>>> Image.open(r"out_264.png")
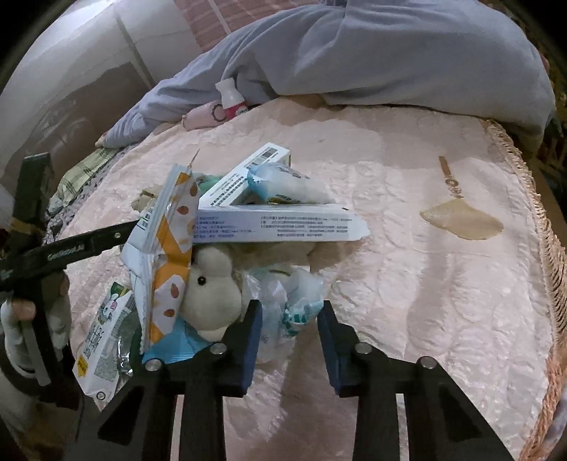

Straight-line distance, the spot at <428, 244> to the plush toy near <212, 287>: 14.5 cm.
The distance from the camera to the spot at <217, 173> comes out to 30.2 cm.
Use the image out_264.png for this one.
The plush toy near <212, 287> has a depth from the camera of 11.6 cm.
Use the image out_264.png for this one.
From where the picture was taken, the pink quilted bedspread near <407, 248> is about 13.7 cm away.
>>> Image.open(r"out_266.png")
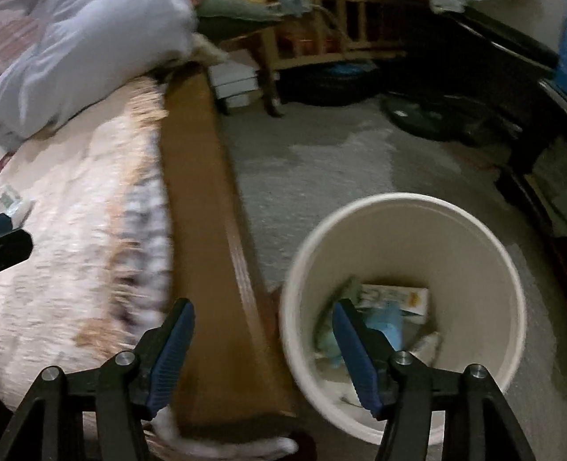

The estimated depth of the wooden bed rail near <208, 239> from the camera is 19.1 cm.
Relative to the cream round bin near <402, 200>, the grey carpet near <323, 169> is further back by 55.2 cm.
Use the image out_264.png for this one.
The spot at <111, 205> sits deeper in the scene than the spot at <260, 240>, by 27.9 cm.
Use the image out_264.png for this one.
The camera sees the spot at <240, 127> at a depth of 33.3 cm.
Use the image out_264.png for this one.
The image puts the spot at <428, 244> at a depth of 13.1 cm.
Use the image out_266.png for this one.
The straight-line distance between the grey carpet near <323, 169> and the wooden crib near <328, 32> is 53.6 cm.
